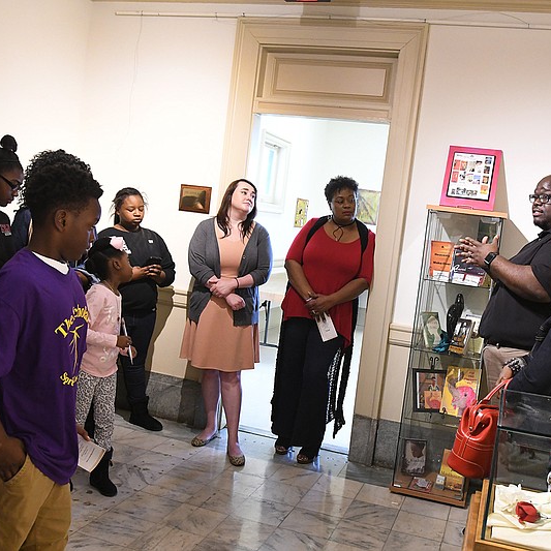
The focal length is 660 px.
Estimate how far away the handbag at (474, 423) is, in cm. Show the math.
Edge pixels: (503, 380), (482, 479)
Physical size ~ 37.3 cm
Apparent size = sqrt((503 - 482)**2 + (479 - 380)**2) = 101 px
Depth = focal length * physical size / apparent size = 660 * 37.3 / 101 = 243.7 cm
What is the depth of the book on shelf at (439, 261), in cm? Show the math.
Edge pixels: (442, 241), (439, 281)
Physical size ~ 23.6 cm
Apparent size = sqrt((442 - 439)**2 + (281 - 241)**2) = 40 px
Depth = focal length * physical size / apparent size = 660 * 23.6 / 40 = 389.4 cm
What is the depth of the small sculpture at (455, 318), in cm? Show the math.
Edge pixels: (461, 293), (448, 343)
Physical size ~ 30.0 cm
Apparent size = sqrt((461 - 448)**2 + (343 - 293)**2) = 52 px
Depth = focal length * physical size / apparent size = 660 * 30.0 / 52 = 380.8 cm
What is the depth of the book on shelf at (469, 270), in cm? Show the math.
Edge pixels: (455, 245), (455, 284)
Physical size ~ 21.9 cm
Apparent size = 284 - 245 = 39 px
Depth = focal length * physical size / apparent size = 660 * 21.9 / 39 = 370.6 cm
